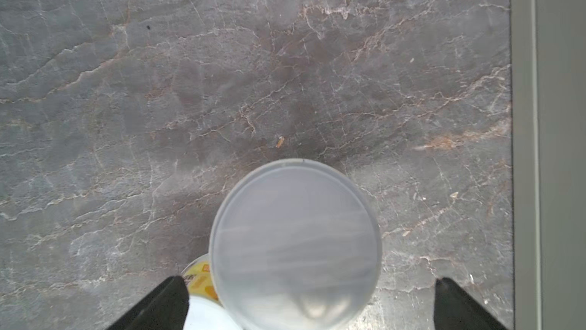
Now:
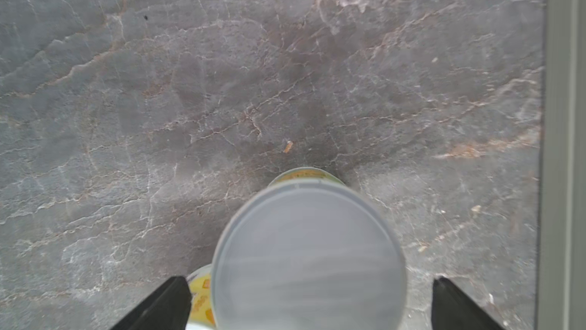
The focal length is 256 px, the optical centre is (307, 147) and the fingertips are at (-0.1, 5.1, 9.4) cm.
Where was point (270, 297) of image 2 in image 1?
[261, 261]
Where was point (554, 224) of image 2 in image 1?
[525, 206]
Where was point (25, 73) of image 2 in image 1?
[37, 80]
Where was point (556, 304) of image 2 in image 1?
[530, 281]
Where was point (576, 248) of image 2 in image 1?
[544, 227]
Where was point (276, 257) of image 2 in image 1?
[266, 226]
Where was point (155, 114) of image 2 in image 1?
[157, 115]
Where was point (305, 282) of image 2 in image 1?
[292, 248]
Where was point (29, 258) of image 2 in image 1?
[39, 252]
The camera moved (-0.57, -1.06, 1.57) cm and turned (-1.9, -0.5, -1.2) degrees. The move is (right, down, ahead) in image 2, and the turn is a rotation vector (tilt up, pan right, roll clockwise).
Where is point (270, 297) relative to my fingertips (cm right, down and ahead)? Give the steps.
In image 1: (261, 261)
Lens distortion: small
Without the rotation = (261, 261) rotated by (1.9, 0.5, 1.2) degrees = (262, 250)
Parallax in y = 250 - 297 = -47 px
Pixels from centre = 250 - 147 = 103 px
Depth = (focal length * move down - pixels from centre * move ahead) / parallax = (256 * (-1.06) - 103 * 1.57) / (-47) = (-271.36 - 161.71) / (-47) = -433.07 / (-47) = 9.2 cm
Right of the camera: about -1.3 cm
Down from the camera: about 5.0 cm
From the fingertips = (right, down, depth) - fingertips = (-1.3, 5.0, 9.2) - (-0.1, 5.1, 9.4) = (-1.2, -0.1, -0.2) cm
Between the fingers? yes
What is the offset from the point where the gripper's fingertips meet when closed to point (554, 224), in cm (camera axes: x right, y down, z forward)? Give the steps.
In image 1: (525, 206)
Lens distortion: small
Without the rotation = (525, 206) rotated by (1.9, 0.5, 1.2) degrees = (526, 202)
Parallax in x = 526 - 554 = -28 px
Pixels from centre = 526 - 307 = 219 px
Depth = (focal length * move right - pixels from centre * move ahead) / parallax = (256 * (-0.57) - 219 * 1.57) / (-28) = (-145.92 - 343.83) / (-28) = -489.75 / (-28) = 17.5 cm
Right of the camera: about 16.9 cm
Down from the camera: about 4.9 cm
From the fingertips = (right, down, depth) - fingertips = (16.9, 4.9, 17.5) - (-0.1, 5.1, 9.4) = (17.0, -0.2, 8.1) cm
Between the fingers? no
